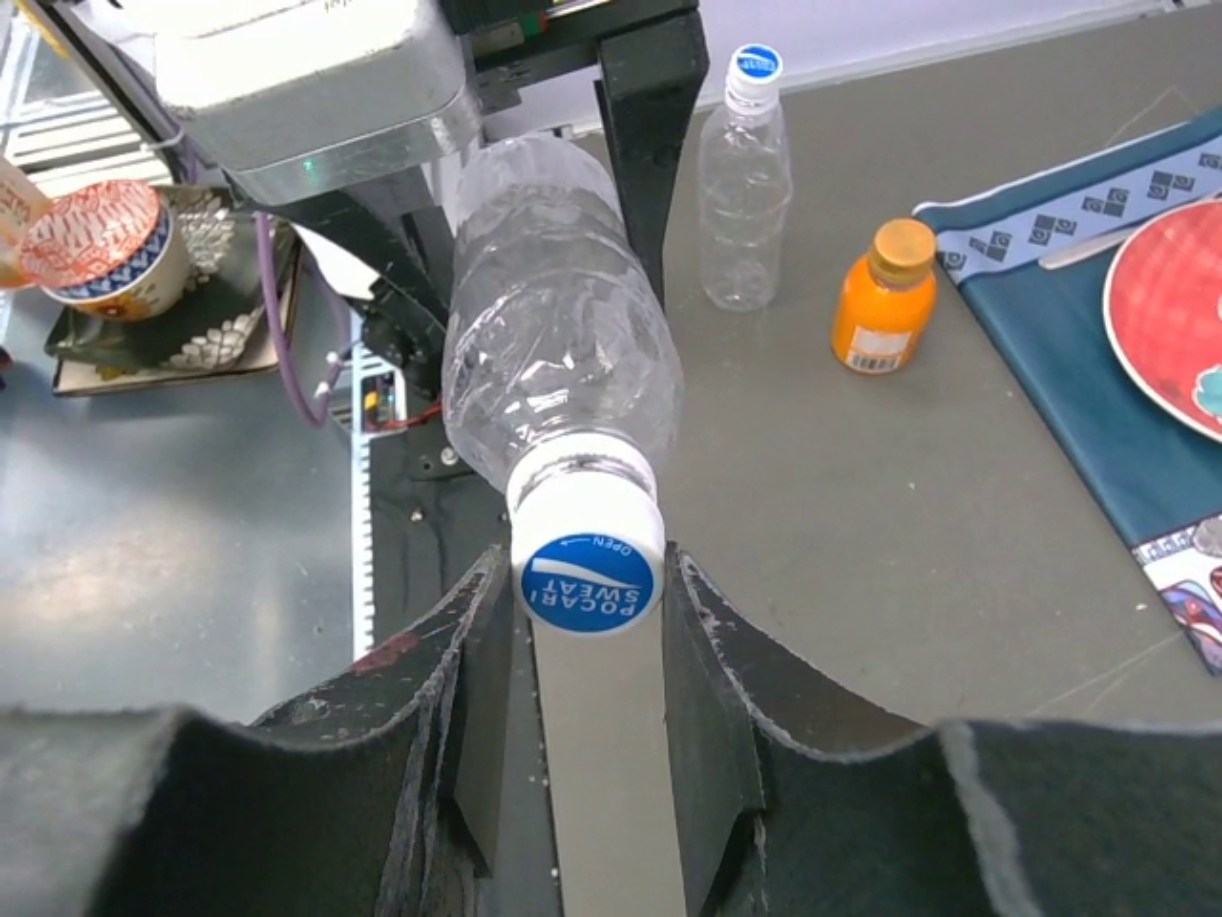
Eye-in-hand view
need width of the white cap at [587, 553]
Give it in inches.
1.1 in
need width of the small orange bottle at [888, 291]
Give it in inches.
2.4 in
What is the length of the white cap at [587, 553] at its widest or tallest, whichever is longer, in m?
0.041 m
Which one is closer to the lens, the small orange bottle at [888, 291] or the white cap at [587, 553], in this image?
The white cap
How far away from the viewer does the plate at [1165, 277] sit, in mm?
558 mm
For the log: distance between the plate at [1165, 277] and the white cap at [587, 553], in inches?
24.4 in
